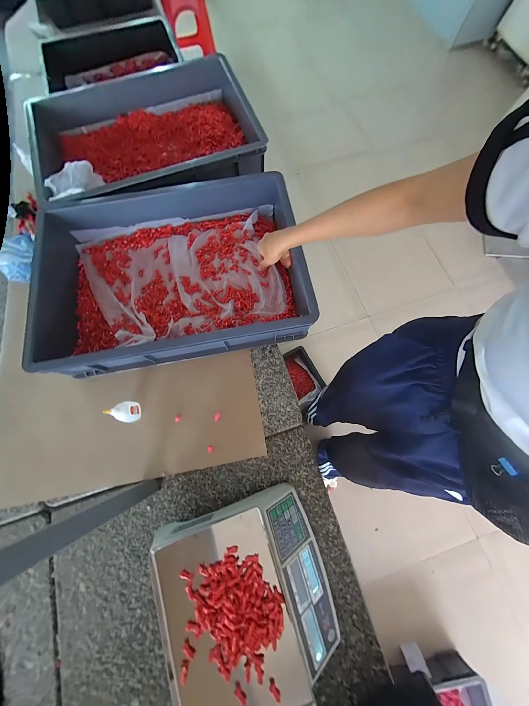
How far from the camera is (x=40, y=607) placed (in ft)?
1.57

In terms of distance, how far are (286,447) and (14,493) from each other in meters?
0.61

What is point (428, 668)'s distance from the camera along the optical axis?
1.05m

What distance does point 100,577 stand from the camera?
49.0 cm

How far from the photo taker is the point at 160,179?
604 mm

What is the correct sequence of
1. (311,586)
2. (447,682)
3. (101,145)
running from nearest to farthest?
(311,586), (101,145), (447,682)

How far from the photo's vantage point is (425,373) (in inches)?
14.56

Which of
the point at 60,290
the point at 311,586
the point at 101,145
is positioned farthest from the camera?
the point at 101,145

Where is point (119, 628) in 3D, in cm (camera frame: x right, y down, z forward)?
(-29.5, 56.1, 47.2)

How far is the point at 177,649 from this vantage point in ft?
1.21

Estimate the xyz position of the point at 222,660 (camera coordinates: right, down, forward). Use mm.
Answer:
(-65, 477, 360)

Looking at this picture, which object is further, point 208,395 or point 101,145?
point 101,145

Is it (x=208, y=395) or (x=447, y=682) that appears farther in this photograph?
(x=447, y=682)

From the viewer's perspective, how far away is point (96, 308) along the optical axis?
609mm

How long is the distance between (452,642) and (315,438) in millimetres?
1086

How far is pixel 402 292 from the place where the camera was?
5.259ft

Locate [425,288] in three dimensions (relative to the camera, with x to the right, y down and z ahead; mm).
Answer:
(1077, -433, 1557)

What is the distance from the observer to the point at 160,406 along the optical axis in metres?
0.56

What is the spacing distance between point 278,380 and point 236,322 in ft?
0.59

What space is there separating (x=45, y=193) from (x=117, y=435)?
65.1 centimetres

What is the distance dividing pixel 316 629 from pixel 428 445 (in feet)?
1.27

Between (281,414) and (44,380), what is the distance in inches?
23.29

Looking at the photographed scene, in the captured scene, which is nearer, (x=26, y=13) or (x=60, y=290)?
(x=60, y=290)
